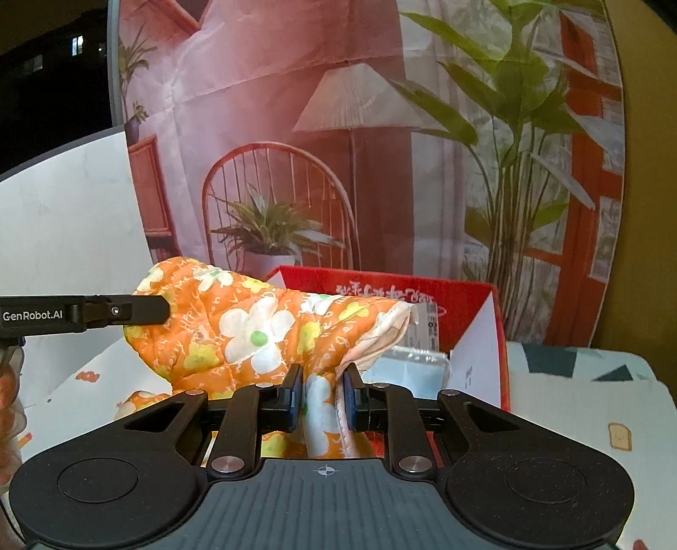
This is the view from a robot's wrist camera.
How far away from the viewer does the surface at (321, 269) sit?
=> 0.442 metres
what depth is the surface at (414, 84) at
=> 0.449 metres
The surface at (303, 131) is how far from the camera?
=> 0.560 metres
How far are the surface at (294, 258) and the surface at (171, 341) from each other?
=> 0.541 metres
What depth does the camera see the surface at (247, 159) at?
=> 0.632 metres
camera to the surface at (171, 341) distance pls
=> 0.156 metres
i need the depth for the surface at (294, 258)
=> 0.692 metres
